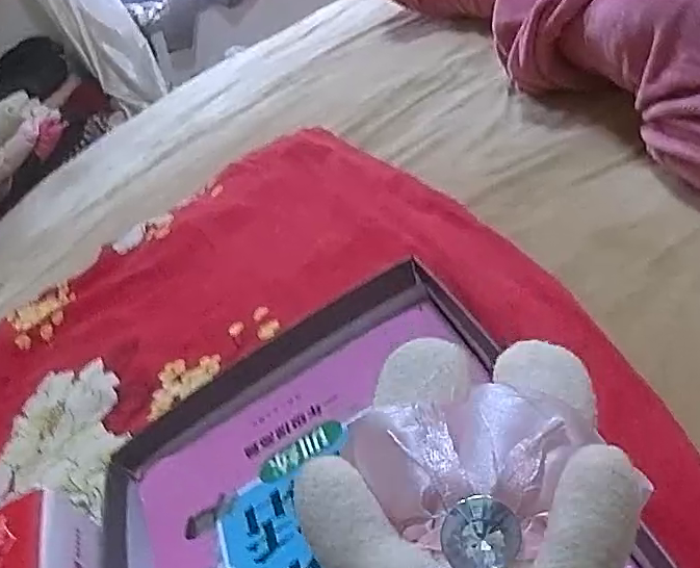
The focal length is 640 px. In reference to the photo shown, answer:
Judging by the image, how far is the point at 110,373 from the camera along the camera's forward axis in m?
0.523

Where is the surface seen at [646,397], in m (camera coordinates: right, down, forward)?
(0.121, 0.044, 0.239)

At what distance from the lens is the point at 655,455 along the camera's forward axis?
21.9cm

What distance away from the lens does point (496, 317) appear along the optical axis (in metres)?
0.325

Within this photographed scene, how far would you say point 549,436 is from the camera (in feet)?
0.389

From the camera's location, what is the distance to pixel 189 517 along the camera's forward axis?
1.077 ft

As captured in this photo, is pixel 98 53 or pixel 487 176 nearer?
pixel 487 176

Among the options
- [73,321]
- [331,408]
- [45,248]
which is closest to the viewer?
[331,408]

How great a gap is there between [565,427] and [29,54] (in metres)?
2.953

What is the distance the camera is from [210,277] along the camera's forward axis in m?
0.569

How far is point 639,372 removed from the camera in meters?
0.267

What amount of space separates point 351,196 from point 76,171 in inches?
49.96

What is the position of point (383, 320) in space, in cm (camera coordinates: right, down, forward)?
(1.9, 2.2, 37.2)

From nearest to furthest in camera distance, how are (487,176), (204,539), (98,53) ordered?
(204,539) < (487,176) < (98,53)

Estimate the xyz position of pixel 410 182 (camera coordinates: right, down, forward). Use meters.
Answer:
(0.046, -0.083, 0.516)

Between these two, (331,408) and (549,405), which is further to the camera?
(331,408)

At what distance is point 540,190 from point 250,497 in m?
0.286

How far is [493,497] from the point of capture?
0.376ft

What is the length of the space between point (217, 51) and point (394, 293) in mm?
2700

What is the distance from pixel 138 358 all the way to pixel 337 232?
0.194m

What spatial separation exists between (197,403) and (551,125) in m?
0.368

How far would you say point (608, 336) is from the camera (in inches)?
11.55

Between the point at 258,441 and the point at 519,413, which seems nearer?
the point at 519,413
